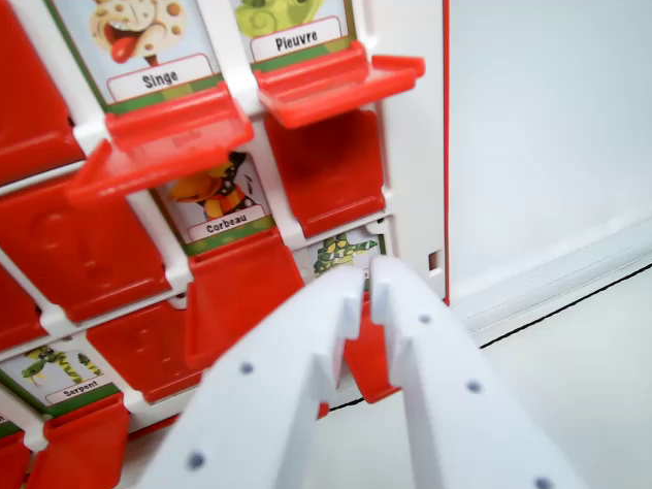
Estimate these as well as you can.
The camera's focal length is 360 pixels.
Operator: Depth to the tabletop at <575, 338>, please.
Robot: approx. 0.158 metres
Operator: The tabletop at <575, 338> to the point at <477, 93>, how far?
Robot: approx. 0.118 metres
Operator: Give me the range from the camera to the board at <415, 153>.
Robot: approx. 0.098 metres
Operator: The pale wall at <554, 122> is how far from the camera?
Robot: approx. 0.126 metres
